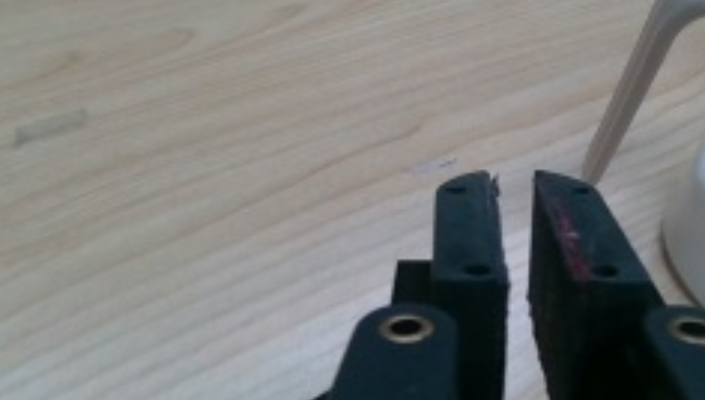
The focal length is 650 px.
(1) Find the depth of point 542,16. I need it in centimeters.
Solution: About 29.8 centimeters from the camera.
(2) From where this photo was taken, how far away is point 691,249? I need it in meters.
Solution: Close to 0.180 meters.
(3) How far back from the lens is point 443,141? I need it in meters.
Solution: Approximately 0.231 meters.
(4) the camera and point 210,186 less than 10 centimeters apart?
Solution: No
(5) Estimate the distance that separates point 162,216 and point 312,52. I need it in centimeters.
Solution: Close to 9.9 centimeters.
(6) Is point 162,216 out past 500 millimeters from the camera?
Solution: No
